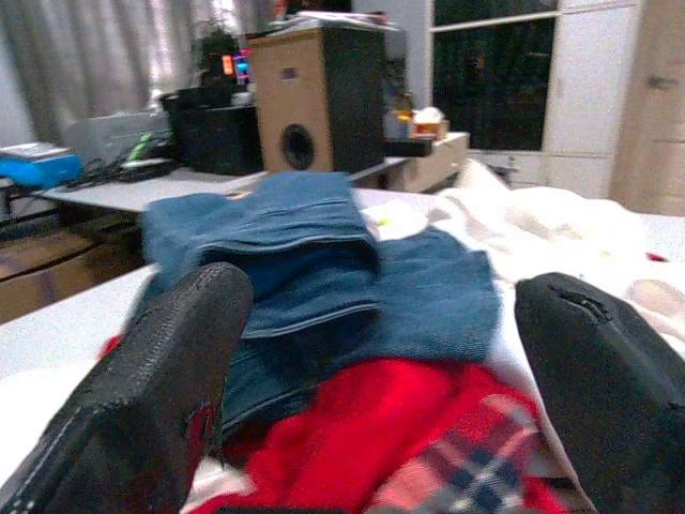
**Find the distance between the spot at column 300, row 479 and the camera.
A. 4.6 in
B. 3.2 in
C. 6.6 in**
C. 6.6 in

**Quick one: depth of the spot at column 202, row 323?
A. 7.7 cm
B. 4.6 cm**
A. 7.7 cm

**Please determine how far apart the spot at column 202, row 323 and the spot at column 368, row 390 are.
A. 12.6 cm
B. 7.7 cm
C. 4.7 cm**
A. 12.6 cm

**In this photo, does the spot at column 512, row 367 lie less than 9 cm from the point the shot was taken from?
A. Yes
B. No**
B. No

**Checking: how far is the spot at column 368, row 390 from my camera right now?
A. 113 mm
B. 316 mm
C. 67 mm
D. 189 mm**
D. 189 mm

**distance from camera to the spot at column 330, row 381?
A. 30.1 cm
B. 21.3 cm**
B. 21.3 cm

